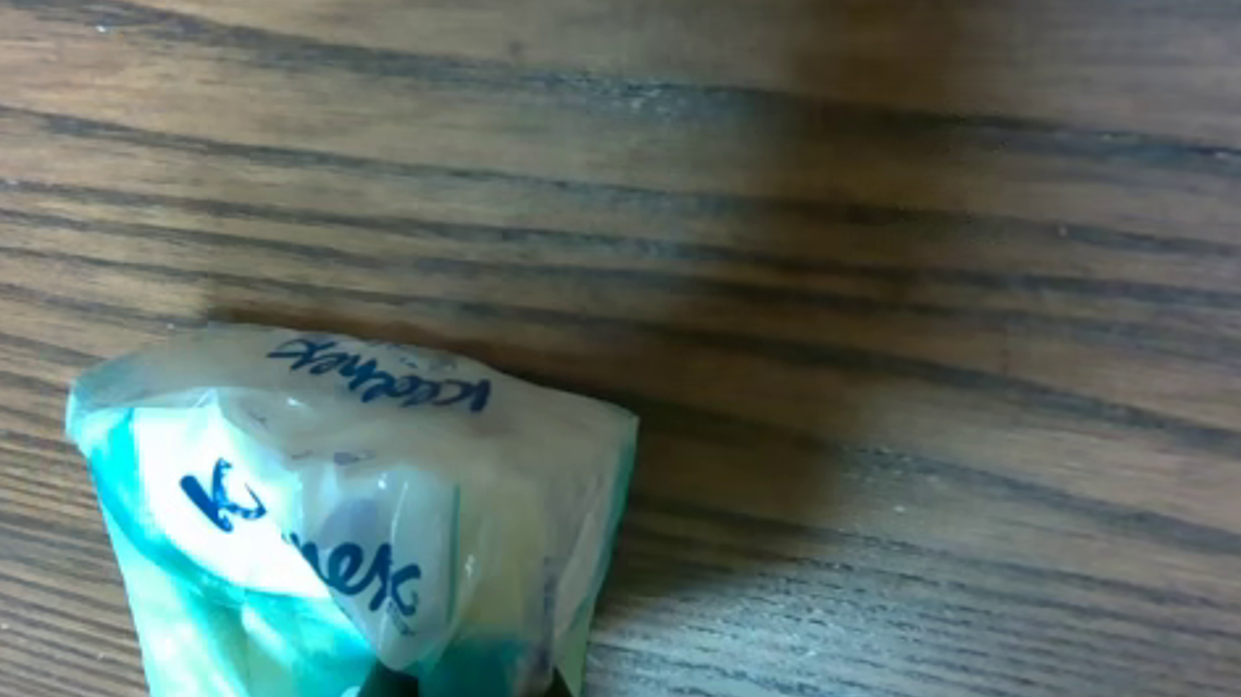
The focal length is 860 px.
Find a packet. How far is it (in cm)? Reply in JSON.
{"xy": [364, 490], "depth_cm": 7.8}
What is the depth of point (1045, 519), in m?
0.081
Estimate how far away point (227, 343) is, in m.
0.094
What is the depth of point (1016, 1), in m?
0.064
